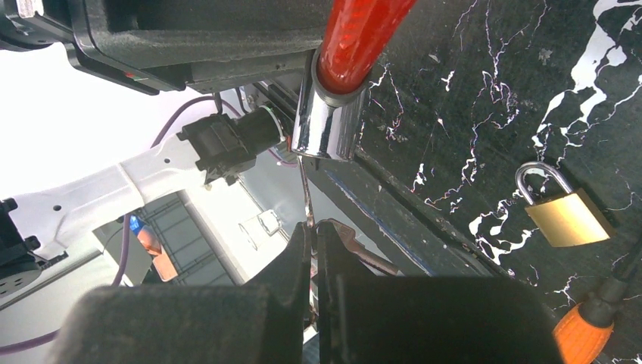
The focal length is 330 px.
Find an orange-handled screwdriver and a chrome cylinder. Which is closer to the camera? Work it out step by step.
Orange-handled screwdriver: pixel (582, 330), depth ~ 21.7 cm
Chrome cylinder: pixel (326, 124), depth ~ 11.3 cm
Depths: 11.3 < 21.7
Closer to the camera: chrome cylinder
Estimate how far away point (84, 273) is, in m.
2.81
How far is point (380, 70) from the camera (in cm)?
27.7
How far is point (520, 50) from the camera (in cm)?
17.8
